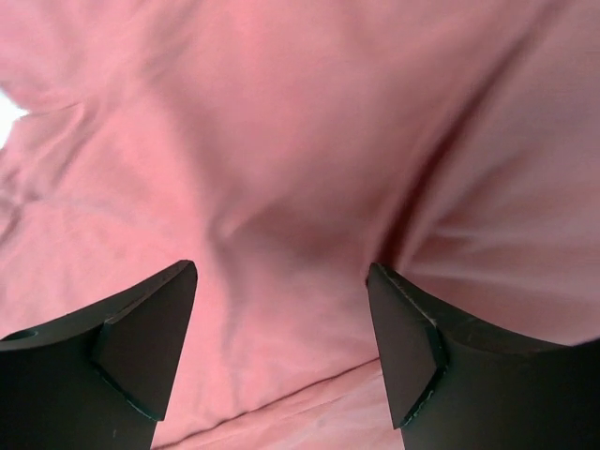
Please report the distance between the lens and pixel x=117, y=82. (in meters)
0.156
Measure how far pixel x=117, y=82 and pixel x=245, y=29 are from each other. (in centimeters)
6.3
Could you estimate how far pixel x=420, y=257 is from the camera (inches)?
6.5
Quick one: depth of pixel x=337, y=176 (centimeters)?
15.6
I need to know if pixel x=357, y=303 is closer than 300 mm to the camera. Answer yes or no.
Yes.
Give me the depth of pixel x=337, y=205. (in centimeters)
16.3
